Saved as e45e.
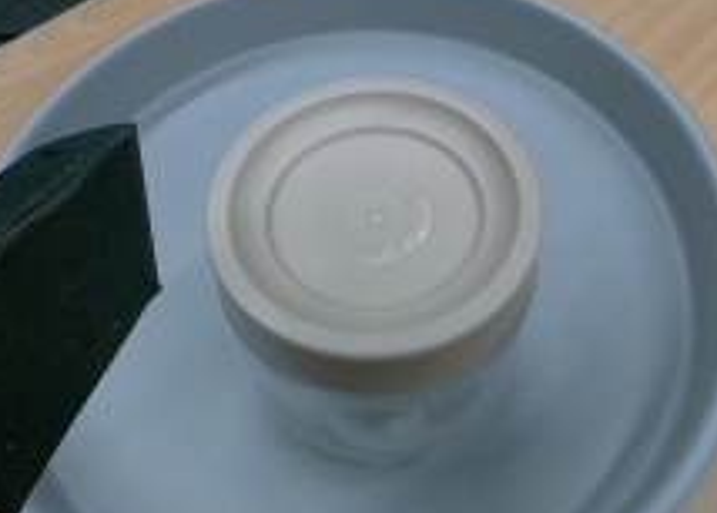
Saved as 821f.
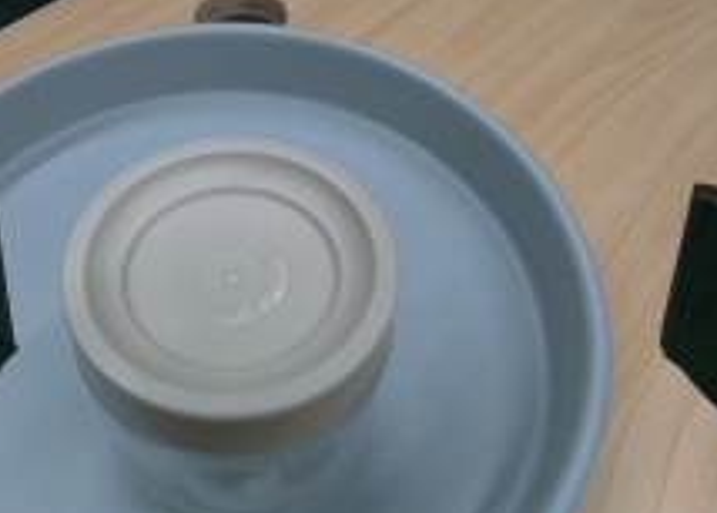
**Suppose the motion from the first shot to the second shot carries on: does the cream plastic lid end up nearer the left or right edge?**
left

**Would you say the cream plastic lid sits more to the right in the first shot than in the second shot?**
yes

